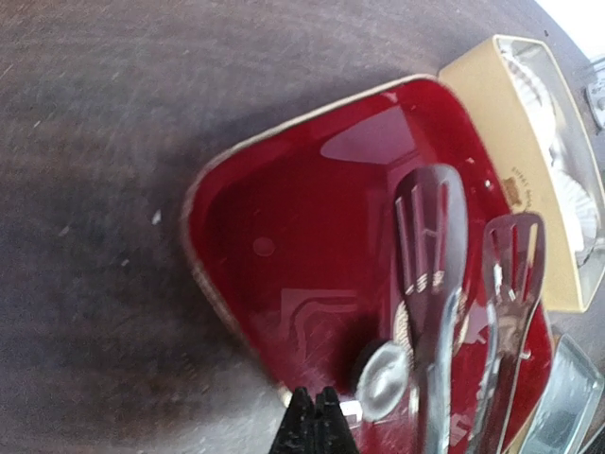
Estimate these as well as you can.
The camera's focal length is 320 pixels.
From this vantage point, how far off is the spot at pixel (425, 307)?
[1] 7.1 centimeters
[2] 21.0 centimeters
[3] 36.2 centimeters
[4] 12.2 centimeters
4
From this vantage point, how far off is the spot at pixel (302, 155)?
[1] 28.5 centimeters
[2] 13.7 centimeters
2
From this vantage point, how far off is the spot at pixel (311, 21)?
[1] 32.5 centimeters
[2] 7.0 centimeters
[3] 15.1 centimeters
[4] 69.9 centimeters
3
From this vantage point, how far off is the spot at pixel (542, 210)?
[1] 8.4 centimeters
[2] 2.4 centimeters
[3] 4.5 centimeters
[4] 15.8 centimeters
4
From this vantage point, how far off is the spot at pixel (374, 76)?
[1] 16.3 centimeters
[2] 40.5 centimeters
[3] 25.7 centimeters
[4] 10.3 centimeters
1
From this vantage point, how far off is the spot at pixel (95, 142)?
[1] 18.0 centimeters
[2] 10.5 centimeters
2
